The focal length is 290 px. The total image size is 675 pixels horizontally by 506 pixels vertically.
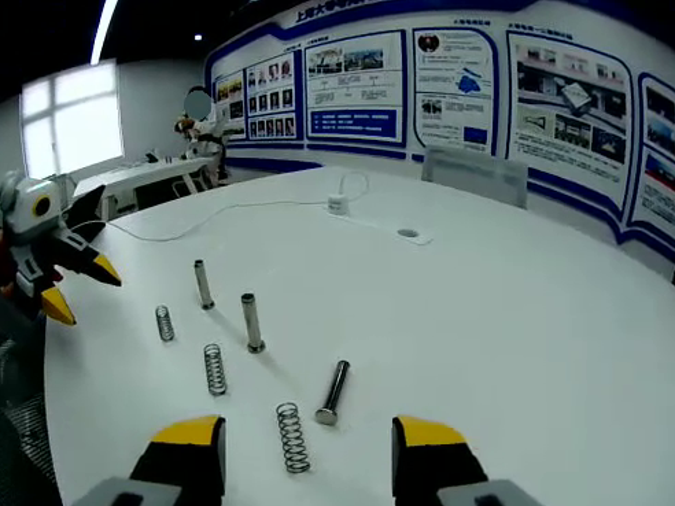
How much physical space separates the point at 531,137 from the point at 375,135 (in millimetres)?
1310

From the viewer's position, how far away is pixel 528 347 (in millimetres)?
258

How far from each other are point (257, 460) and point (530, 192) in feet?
6.99

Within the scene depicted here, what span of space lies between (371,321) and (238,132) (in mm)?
4088

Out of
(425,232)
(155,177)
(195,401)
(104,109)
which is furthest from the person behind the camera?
(104,109)

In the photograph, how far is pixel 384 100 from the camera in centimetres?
216.6

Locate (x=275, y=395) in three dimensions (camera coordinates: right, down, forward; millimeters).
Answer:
(-48, 112, 205)

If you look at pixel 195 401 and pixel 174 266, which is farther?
pixel 174 266

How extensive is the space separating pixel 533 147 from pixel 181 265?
206.8 centimetres

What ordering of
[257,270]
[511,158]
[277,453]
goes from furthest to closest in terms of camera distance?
[511,158], [257,270], [277,453]

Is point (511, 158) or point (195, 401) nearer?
point (195, 401)

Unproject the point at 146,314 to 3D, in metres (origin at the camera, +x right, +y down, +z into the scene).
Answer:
(-0.227, 0.069, 0.285)

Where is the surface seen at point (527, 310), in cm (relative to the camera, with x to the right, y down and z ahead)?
(25.4, 6.8, 32.0)

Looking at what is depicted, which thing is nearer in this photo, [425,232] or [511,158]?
[425,232]

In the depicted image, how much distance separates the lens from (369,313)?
0.31 meters

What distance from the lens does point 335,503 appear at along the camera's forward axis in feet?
0.42

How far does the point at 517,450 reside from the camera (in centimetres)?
15.2

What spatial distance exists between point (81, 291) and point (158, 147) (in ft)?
14.38

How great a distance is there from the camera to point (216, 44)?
333.1 centimetres

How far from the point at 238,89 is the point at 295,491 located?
13.905 feet

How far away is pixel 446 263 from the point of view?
1.406 ft

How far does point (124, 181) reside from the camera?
5.404 ft

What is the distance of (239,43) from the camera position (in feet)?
9.96
